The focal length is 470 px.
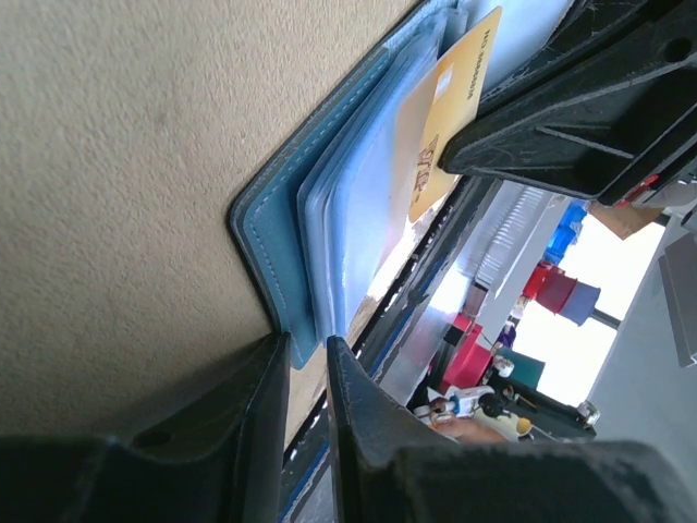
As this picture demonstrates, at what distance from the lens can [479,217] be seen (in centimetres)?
41.0

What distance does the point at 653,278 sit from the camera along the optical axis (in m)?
2.797

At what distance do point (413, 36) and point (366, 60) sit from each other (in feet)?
0.063

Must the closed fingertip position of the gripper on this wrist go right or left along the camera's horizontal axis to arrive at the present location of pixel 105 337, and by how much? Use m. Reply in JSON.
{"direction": "left", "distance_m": 0.028}

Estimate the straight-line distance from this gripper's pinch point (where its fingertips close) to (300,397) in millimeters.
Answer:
73

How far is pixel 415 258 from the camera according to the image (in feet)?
0.937

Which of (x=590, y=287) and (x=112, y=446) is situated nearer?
(x=112, y=446)

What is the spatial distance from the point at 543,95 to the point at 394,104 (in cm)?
8.1

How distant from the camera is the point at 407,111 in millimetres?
125

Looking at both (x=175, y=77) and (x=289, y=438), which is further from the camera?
(x=289, y=438)

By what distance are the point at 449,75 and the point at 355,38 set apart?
4.2 cm

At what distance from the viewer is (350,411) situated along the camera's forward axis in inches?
3.30

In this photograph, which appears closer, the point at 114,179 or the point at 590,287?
the point at 114,179

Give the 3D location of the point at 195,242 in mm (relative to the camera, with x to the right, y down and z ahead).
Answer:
(-29, -4, 88)

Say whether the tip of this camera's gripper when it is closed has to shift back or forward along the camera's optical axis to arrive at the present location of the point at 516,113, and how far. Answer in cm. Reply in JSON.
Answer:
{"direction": "forward", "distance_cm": 2.0}

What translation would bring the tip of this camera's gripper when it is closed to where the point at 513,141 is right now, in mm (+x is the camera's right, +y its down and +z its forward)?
(76, -71, 31)

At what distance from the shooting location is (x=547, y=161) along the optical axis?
0.195m

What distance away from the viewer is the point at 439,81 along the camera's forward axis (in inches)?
5.21

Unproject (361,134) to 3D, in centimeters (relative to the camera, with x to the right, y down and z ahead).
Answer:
(0.3, -2.8, 10.6)

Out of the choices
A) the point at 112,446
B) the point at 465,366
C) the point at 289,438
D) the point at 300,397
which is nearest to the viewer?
the point at 112,446

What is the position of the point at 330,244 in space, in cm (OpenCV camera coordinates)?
(-0.5, -0.4, 11.5)

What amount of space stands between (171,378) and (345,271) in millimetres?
55

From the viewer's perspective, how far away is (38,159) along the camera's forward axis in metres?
0.053

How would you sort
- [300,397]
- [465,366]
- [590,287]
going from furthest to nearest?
[590,287]
[465,366]
[300,397]

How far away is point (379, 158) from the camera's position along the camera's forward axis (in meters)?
0.122

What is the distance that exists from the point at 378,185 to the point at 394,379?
0.333 metres

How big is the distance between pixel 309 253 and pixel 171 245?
0.040m
